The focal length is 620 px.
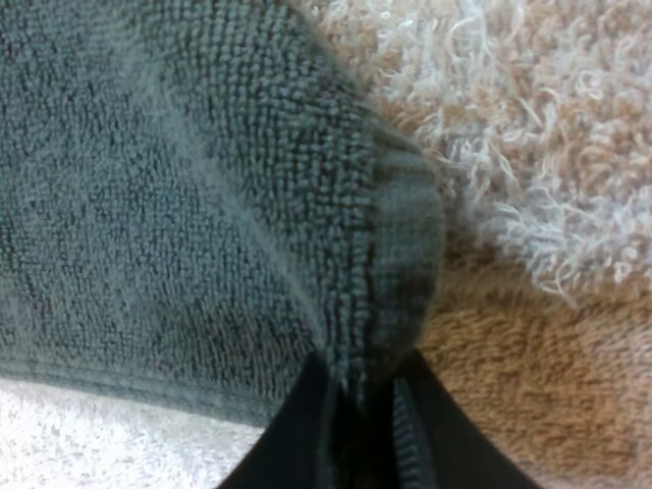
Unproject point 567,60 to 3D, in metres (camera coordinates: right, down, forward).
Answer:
(0.047, -0.039, 0.125)

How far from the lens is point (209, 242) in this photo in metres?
0.144

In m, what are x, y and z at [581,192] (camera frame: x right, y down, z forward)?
(0.051, -0.013, 0.130)

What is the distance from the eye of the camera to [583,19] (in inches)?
4.81

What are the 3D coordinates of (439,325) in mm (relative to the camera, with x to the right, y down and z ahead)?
(25, 17, 147)

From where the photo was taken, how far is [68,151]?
0.501 ft

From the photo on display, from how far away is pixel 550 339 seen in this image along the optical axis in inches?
5.49

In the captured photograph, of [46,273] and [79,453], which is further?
[79,453]

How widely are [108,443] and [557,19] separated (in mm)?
167

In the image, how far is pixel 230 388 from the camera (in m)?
0.155

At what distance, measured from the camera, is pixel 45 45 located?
145 millimetres

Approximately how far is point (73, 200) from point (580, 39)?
12.1 cm

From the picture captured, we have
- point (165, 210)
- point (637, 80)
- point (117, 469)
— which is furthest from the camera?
point (117, 469)

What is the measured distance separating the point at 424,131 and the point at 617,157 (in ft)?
0.129

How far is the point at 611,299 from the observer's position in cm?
13.3

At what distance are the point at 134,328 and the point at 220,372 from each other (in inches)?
0.99

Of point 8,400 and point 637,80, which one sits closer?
point 637,80

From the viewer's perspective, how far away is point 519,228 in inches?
5.34

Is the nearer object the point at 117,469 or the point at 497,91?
the point at 497,91

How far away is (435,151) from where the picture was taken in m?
0.137

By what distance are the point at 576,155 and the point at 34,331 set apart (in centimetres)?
14.4

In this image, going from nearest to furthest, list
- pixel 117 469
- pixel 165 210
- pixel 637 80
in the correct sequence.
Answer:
pixel 637 80, pixel 165 210, pixel 117 469

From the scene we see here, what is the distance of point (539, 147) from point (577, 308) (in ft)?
0.118
